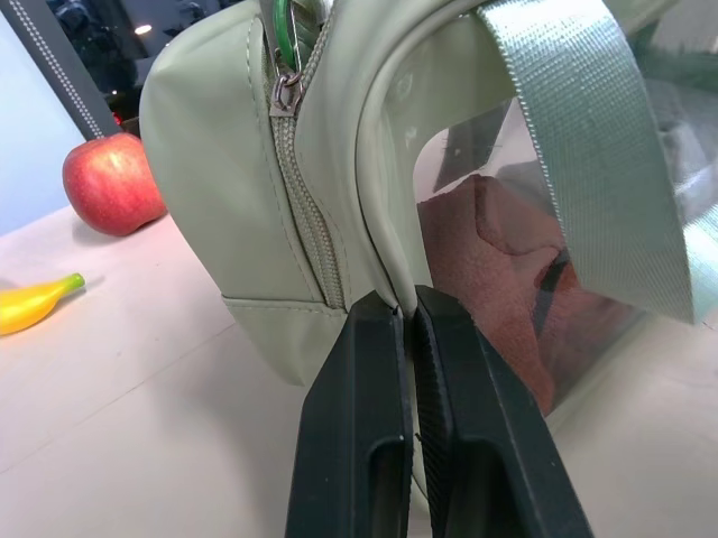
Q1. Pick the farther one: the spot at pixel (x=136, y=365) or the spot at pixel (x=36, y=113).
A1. Farther: the spot at pixel (x=36, y=113)

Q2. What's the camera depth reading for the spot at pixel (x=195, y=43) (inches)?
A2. Maybe 4.8 inches.

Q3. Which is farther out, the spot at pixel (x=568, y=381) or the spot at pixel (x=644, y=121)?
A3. Looks like the spot at pixel (x=568, y=381).

